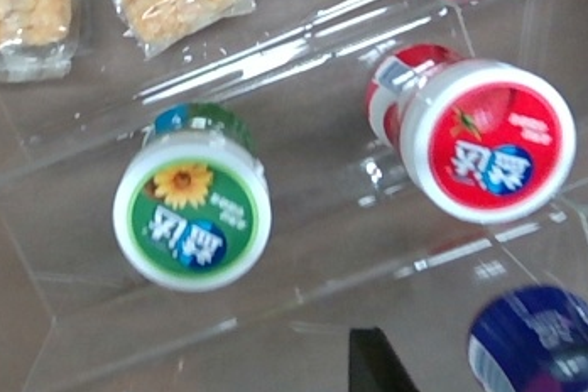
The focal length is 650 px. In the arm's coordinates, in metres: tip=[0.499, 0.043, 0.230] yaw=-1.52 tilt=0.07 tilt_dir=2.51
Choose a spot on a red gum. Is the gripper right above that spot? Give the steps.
Red gum: at (480, 136)
Going straight down, the gripper lands at: (186, 229)
Gap right in the image ~ 0.100 m
Gap up in the image ~ 0.031 m
Image right, in the arm's axes = (cos(yaw), sin(yaw)) = (cos(-1.52), sin(-1.52)) = (0.051, -0.999)
Image up, in the arm's axes = (-sin(yaw), cos(yaw)) = (0.999, 0.051)
Move = gap right * image right + gap up * image up = 0.100 * (0.051, -0.999) + 0.031 * (0.999, 0.051) = (0.036, -0.098) m
New position = tip + move = (0.499, 0.043) + (0.036, -0.098) = (0.535, -0.055) m
Length of the move = sqrt(0.036**2 + (-0.098)**2) = 0.104 m
Lined up (within 0.02 m)? 0.104 >= 0.02, so no
